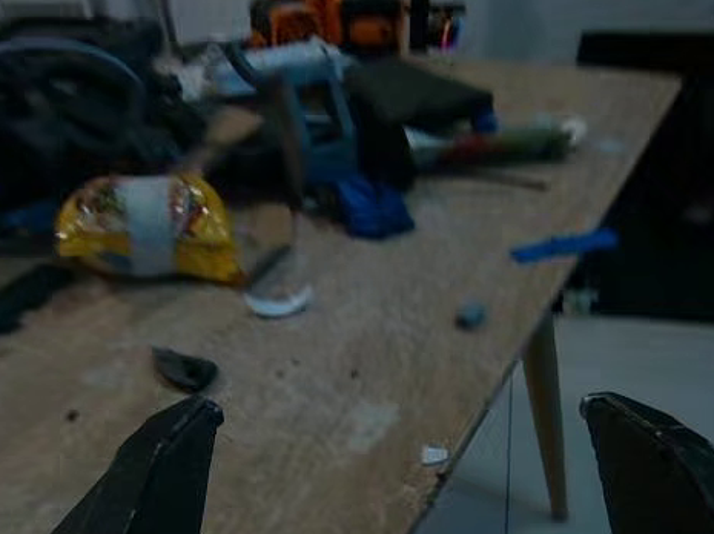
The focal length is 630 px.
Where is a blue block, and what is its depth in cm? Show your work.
Location: (370, 209)
Edges: (339, 219), (403, 194)
Apparent size = √((403 − 339)² + (219 − 194)²) = 69 px
Real size ≈ 4.8 cm
Distance from the camera = focal length × real size / apparent size = 630 × 4.8 / 69 = 43.8 cm
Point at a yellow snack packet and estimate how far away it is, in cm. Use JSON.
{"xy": [148, 224], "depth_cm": 36.3}
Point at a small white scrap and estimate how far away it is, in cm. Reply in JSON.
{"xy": [277, 298], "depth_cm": 37.6}
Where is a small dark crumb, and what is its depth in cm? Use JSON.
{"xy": [185, 370], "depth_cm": 31.3}
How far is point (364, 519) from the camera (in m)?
0.243
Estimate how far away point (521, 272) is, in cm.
38.2
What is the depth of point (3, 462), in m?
0.280
